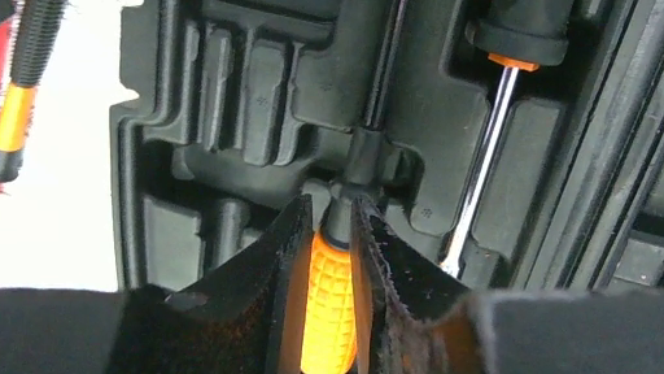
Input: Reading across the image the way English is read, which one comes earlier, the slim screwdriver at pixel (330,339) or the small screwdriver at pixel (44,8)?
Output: the small screwdriver
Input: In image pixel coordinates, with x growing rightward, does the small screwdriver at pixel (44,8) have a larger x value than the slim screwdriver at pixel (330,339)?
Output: no
